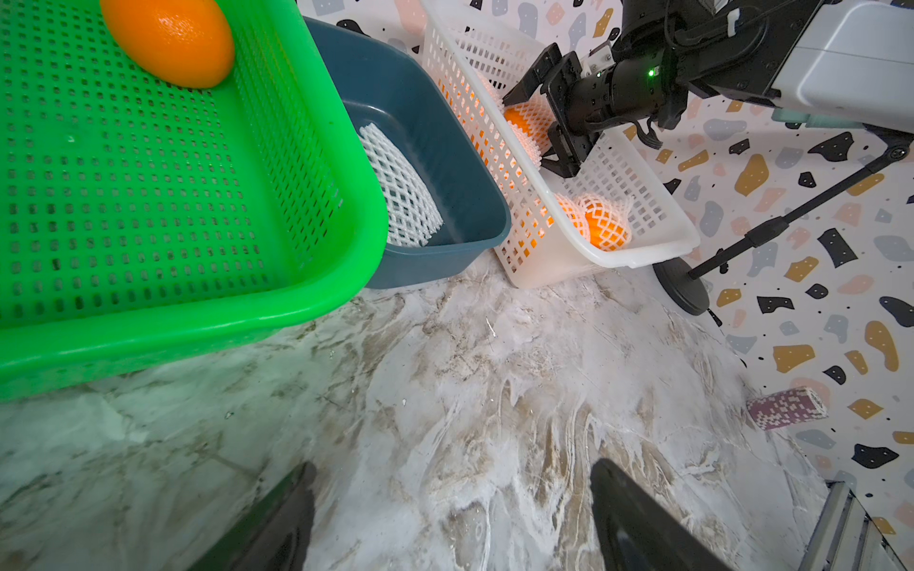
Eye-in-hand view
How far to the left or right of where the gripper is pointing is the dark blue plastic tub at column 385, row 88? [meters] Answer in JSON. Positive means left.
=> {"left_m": 0.071}
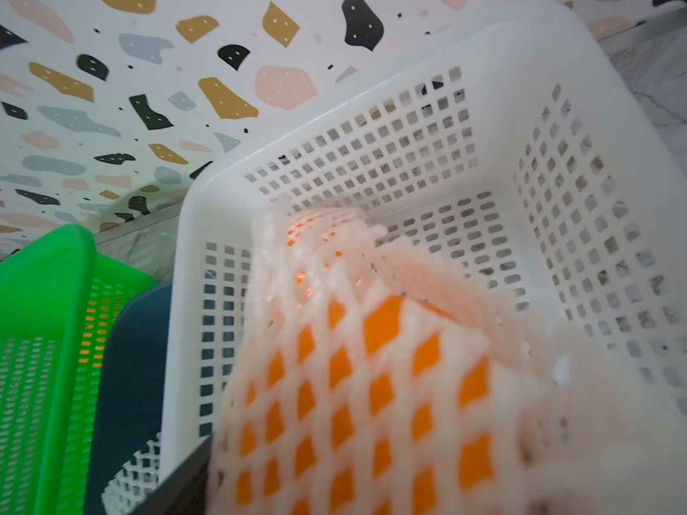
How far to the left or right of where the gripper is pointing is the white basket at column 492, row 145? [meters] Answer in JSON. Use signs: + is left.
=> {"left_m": -0.083}
